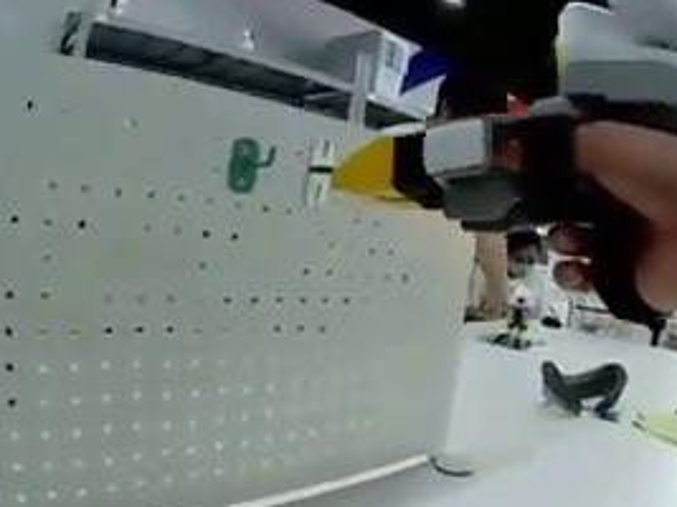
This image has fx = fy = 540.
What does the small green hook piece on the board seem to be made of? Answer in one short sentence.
It seems to be made of plastic.
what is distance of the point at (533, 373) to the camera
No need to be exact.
46 in, roughly.
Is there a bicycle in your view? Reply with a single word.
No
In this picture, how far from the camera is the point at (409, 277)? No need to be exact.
23 in or so.
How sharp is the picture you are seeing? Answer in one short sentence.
The picture is rather blurry, with soft edges and little fine detail.
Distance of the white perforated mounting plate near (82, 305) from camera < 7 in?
no
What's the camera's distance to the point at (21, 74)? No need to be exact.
Depth: 12 in.
